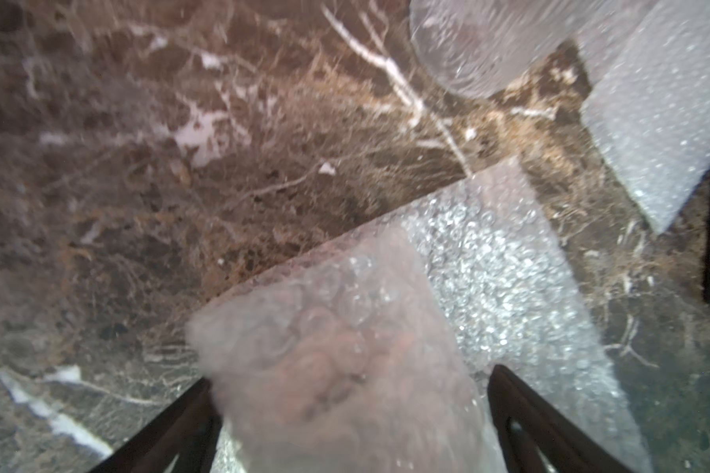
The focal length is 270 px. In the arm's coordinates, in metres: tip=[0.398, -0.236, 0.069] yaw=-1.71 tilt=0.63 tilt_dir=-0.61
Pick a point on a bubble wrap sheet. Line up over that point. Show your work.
Bubble wrap sheet: pixel (661, 110)
Going straight down, the gripper lands at: (326, 336)
Offset right in the picture ≈ 0.281 m
Offset up in the picture ≈ 0.154 m
Picture right, in the arm's axes = (cos(yaw), sin(yaw)) = (cos(-1.71), sin(-1.71)) = (-0.139, -0.990)
Picture up, in the arm's axes = (-sin(yaw), cos(yaw)) = (0.990, -0.139)
Move = offset right × picture right + offset up × picture up = 0.281 × (-0.139, -0.990) + 0.154 × (0.990, -0.139) = (0.113, -0.300) m
Goal = tip + move = (0.398, -0.236) + (0.113, -0.300) = (0.511, -0.536) m
Length of the move = √(0.113² + (-0.300)²) = 0.321 m
Lined up before the move (within 0.02 m)? 0.321 ≥ 0.02, so no
